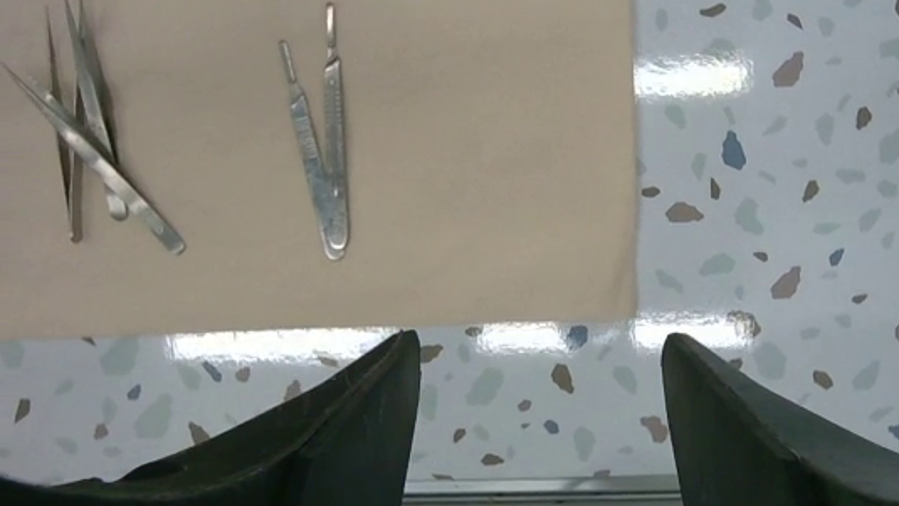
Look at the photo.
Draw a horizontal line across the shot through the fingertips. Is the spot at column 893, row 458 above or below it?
Below.

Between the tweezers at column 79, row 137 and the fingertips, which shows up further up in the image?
The tweezers at column 79, row 137.

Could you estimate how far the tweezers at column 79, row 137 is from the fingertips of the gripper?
35.2 centimetres.

